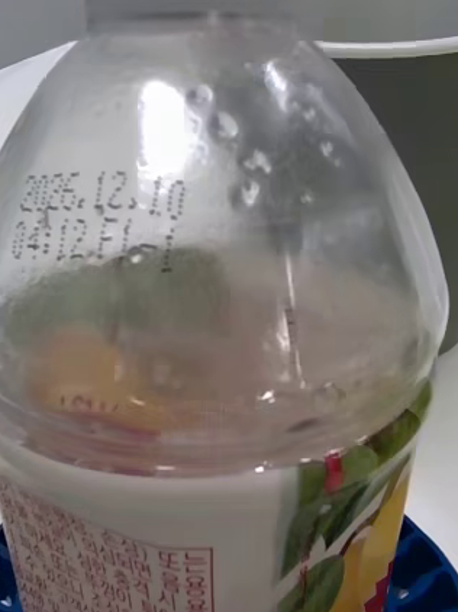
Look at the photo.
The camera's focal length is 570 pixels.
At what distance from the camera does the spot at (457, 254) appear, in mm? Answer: 293
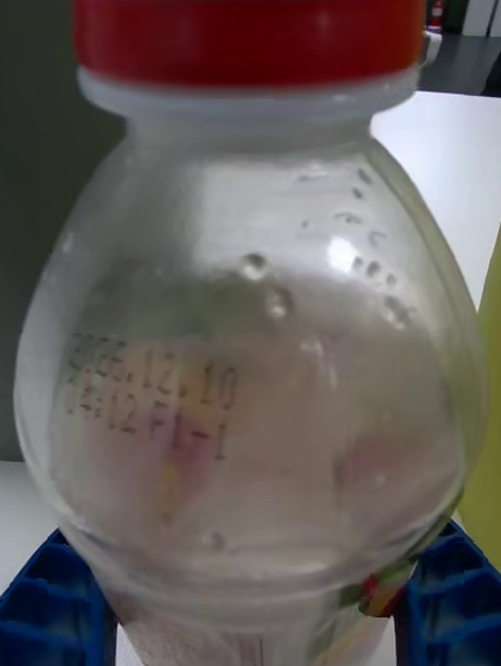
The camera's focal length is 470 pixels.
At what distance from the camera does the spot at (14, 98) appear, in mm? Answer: 126
